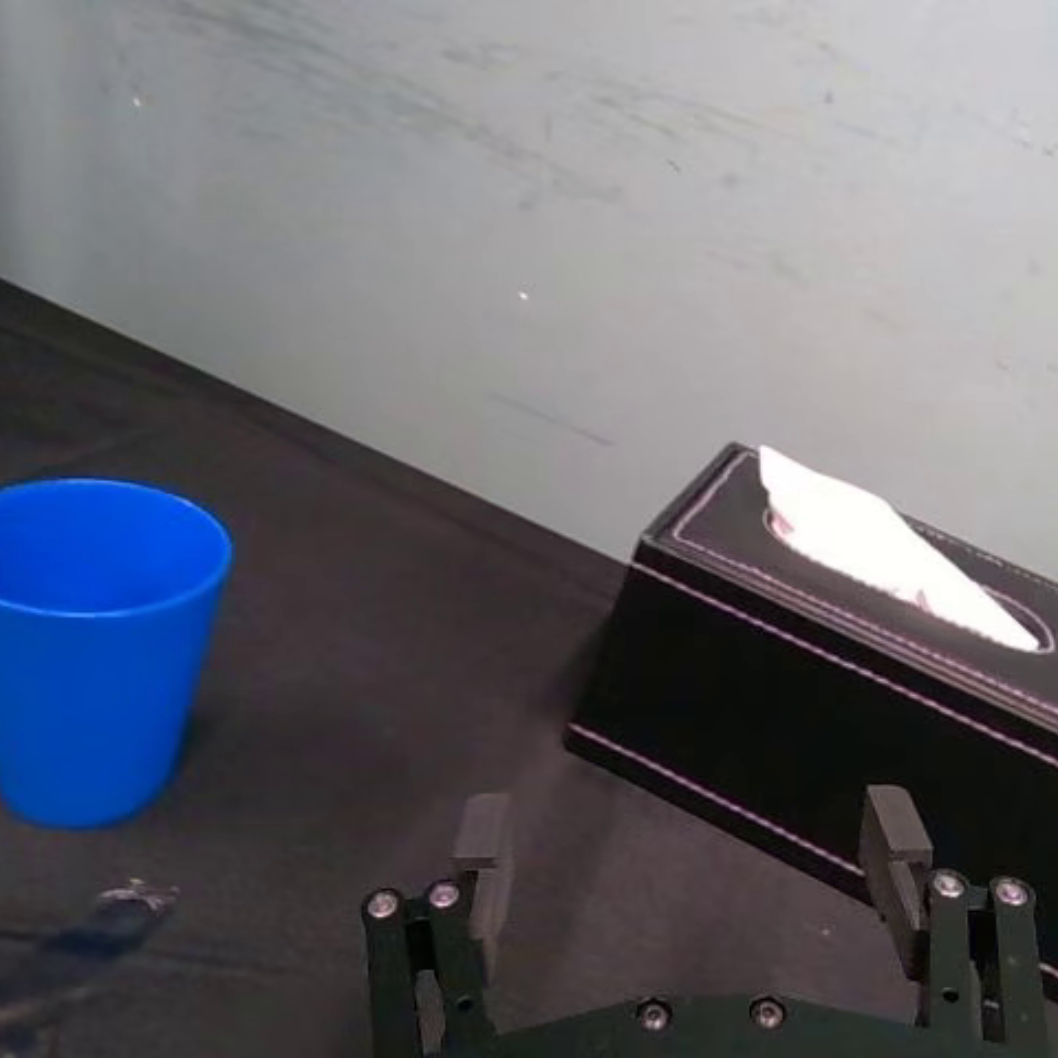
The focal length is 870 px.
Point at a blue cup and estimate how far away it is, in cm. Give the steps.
Position in the image: (82, 583)
Opposite edges: (64, 480), (149, 801)
Apparent size = √((149 − 64)² + (801 − 480)²) = 332 px
Actual size ≈ 9.3 cm
Distance = focal length × actual size ÷ apparent size = 870 × 9.3 ÷ 332 = 24.4 cm
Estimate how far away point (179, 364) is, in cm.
49.3
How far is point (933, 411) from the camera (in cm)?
61.9
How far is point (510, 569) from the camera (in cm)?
42.0
